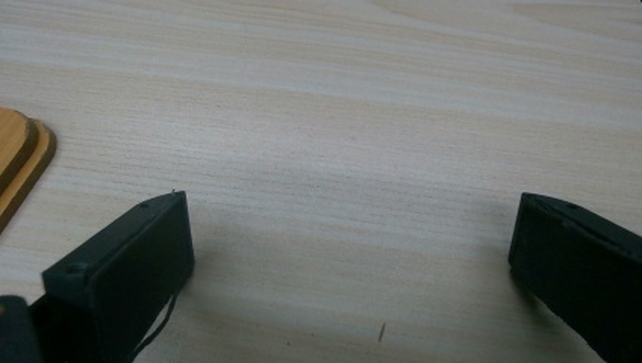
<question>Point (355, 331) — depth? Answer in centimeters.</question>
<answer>Its depth is about 8.8 cm.</answer>
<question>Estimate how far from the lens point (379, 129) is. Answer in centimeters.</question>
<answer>11.9 cm.</answer>
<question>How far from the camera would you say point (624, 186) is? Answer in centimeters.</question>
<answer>Its depth is about 10.9 cm.</answer>
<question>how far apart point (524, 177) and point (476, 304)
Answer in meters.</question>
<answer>I'd say 0.047 m.</answer>
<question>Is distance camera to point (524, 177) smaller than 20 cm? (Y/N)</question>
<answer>Y</answer>
